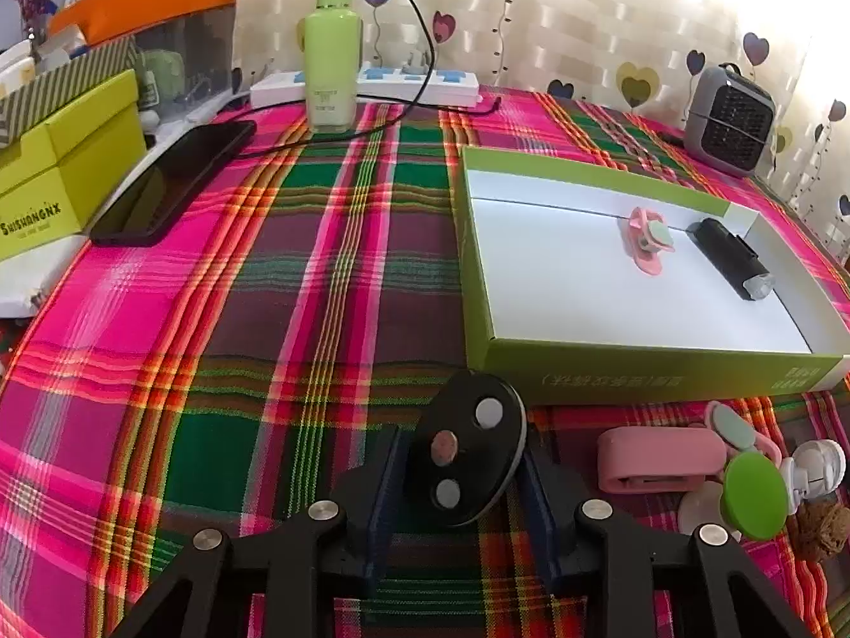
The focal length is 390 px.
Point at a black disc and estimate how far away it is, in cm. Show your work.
Pixel: (468, 456)
Endpoints: (447, 529), (483, 373)
Apparent size = sqrt((483 - 447)^2 + (529 - 373)^2) = 160 px
Actual size ≈ 4.6 cm
Distance from the camera = focal length * actual size / apparent size = 390 * 4.6 / 160 = 11.2 cm
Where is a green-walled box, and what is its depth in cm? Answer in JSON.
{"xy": [650, 377], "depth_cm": 13.0}
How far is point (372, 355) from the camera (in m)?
0.150
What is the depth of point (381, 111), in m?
0.332
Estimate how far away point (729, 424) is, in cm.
12.1
